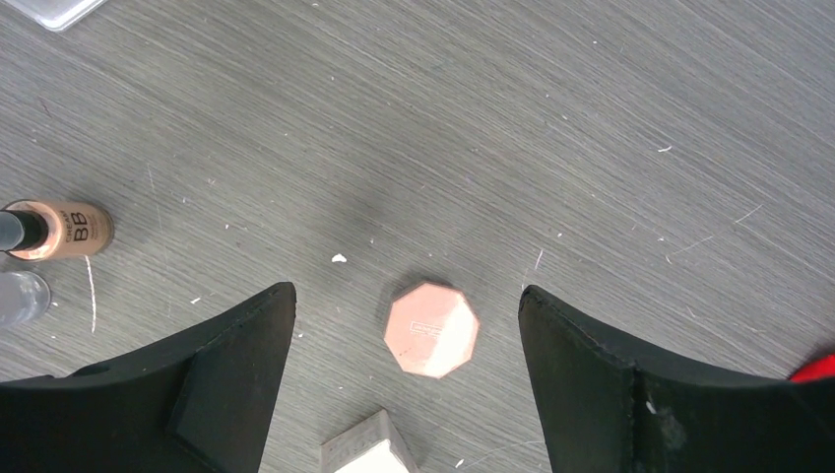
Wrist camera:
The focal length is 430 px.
Input: If this photo were rotated 180 degrees, which would then sit nearer the bottom edge, the white cube at pixel <366, 450> or the tan bottle at pixel <50, 231>?
Output: the tan bottle
Input: If the tan bottle at pixel <50, 231> is nudged a bit to the left in the camera view, does the horizontal gap between it and the white cube at pixel <366, 450> shrink?
Output: no
Input: Mirror the photo across its vertical centre line. From the white cube at pixel <366, 450>, which way is the tan bottle at pixel <50, 231> now, left or right?
Output: right
Input: Sliding a ruler held flat across the picture from its top edge downward, which of the white cube at pixel <366, 450> or the tan bottle at pixel <50, 231> does the ruler reach first?
Output: the tan bottle
